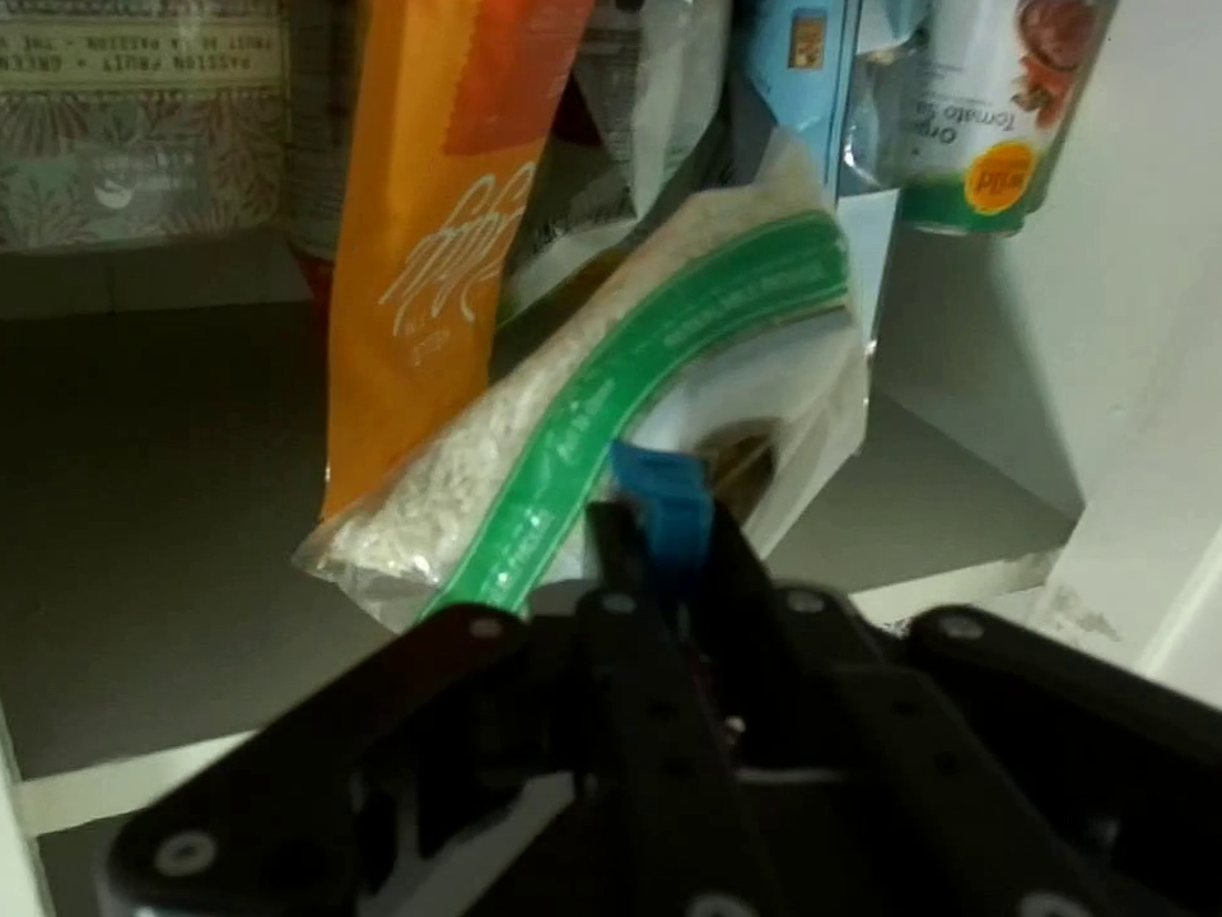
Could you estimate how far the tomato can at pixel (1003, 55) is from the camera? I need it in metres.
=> approx. 0.36 m
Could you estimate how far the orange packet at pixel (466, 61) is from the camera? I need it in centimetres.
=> approx. 23 cm
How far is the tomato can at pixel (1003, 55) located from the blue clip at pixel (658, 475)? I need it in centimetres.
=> approx. 31 cm
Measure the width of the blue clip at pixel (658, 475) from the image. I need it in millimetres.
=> approx. 12 mm
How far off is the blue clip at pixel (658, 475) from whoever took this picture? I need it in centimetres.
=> approx. 16 cm
